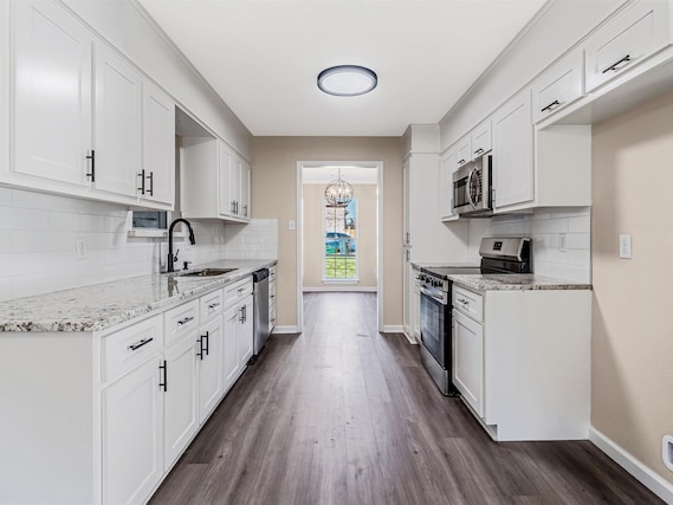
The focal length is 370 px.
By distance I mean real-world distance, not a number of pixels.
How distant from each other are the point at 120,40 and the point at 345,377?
2747 millimetres

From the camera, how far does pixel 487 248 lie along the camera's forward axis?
3.29 metres

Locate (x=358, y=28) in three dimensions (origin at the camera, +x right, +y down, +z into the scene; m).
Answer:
(0.14, -1.37, 2.26)

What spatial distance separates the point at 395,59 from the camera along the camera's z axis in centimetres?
264

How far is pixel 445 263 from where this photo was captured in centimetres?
406

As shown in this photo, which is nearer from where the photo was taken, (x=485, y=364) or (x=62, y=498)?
(x=62, y=498)

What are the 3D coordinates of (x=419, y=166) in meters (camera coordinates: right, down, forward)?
(0.93, -0.97, 4.12)

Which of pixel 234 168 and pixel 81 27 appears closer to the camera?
pixel 81 27

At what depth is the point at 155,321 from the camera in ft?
5.41

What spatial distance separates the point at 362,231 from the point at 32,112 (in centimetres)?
735

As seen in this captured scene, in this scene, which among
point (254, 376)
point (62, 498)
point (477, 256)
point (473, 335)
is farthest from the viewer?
point (477, 256)

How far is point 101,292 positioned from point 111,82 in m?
1.04

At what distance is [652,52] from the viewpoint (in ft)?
4.41

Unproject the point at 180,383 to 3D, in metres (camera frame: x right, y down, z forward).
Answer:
(-0.81, 0.68, 1.93)

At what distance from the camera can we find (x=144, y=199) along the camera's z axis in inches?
85.0

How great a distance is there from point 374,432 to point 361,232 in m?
6.46

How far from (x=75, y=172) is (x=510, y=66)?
8.61 ft

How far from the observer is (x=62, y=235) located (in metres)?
1.90

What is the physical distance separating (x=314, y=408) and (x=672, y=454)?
192 cm

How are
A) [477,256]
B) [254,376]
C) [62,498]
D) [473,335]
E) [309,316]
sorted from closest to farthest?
[62,498] < [473,335] < [254,376] < [477,256] < [309,316]

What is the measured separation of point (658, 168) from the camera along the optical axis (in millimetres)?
1664

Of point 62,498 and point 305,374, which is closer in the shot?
point 62,498

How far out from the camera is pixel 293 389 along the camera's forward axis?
9.52 ft
